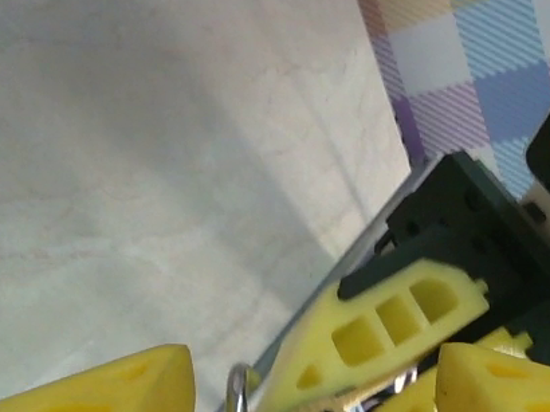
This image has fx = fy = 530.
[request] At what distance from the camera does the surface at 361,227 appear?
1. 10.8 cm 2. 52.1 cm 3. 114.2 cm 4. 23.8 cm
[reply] 2
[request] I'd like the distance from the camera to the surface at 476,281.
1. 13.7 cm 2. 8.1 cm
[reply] 1
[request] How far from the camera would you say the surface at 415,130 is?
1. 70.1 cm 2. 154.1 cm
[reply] 1
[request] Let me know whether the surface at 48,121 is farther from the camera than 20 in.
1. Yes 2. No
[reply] 2
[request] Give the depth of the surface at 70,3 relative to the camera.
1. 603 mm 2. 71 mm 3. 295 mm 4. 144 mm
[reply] 3
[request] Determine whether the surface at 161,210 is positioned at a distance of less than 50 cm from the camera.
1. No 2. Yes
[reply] 2
